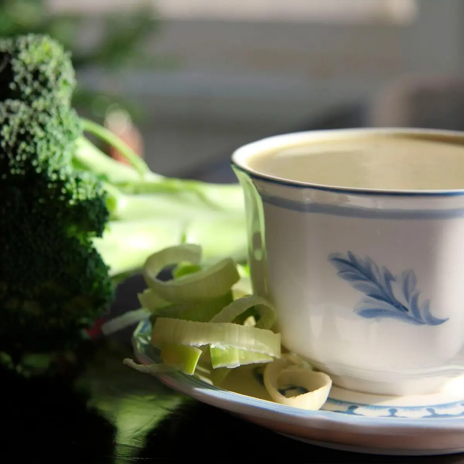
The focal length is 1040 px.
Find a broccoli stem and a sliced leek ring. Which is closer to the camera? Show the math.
Broccoli stem: pixel (169, 232), depth ≈ 33.8 cm
Sliced leek ring: pixel (215, 336), depth ≈ 25.6 cm
Comparison: 25.6 < 33.8
Closer to the camera: sliced leek ring
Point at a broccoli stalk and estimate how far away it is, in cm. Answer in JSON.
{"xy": [158, 208], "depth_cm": 35.3}
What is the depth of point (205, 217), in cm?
35.3
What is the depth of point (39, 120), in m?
0.286
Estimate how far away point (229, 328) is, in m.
0.257
